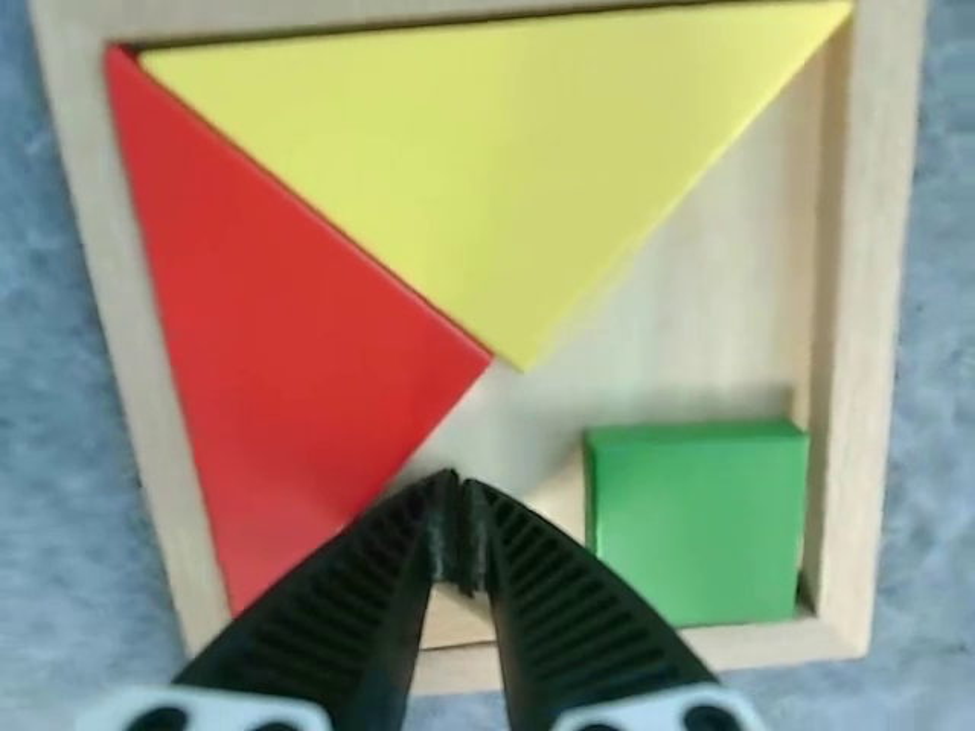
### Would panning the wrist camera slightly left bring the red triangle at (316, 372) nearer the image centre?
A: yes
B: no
A

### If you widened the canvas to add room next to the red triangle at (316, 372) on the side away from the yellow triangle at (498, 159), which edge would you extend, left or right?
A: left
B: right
A

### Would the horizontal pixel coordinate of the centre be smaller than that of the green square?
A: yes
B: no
A

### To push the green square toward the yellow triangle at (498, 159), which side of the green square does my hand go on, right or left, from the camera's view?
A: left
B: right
B

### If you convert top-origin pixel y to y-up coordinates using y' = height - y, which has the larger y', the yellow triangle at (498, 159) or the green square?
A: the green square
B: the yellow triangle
B

